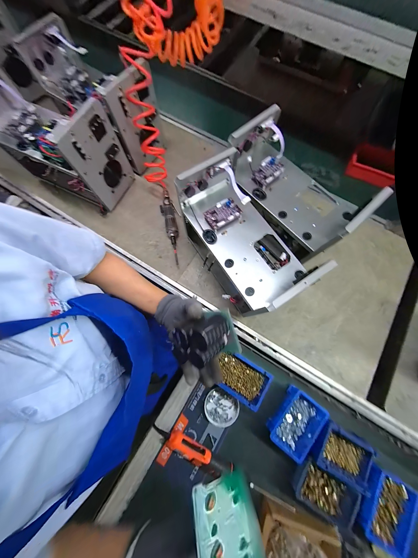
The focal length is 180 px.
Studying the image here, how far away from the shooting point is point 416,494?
17.92 inches

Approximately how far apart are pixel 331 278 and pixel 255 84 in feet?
3.778

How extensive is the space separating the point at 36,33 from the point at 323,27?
830 mm

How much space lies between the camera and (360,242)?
66.4 cm

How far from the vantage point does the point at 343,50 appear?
42.6cm

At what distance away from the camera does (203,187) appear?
495 millimetres

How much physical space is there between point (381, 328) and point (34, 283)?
88.5cm

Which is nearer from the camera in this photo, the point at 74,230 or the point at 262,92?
the point at 74,230

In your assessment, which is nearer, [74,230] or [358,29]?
[74,230]

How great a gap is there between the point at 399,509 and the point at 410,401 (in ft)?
0.879

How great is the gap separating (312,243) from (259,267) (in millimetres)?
169

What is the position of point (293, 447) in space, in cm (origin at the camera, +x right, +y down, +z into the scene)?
(22.6, 45.2, 48.5)

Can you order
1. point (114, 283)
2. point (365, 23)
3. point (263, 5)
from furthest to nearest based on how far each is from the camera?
point (263, 5), point (365, 23), point (114, 283)

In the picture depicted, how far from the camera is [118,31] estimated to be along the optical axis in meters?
0.959

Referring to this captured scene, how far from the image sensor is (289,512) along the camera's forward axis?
1.493ft

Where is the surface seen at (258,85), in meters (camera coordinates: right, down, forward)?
(0.276, -1.078, 1.004)

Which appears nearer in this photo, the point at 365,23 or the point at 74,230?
the point at 74,230

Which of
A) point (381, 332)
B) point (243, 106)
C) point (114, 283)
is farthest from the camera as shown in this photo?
point (243, 106)

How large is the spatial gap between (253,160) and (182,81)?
72.4 cm

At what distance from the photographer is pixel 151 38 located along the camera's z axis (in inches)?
18.08

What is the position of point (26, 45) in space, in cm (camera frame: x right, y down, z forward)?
(-58.0, -74.2, 57.3)

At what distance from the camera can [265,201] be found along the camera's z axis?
527mm

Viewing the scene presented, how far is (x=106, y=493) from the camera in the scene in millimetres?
464
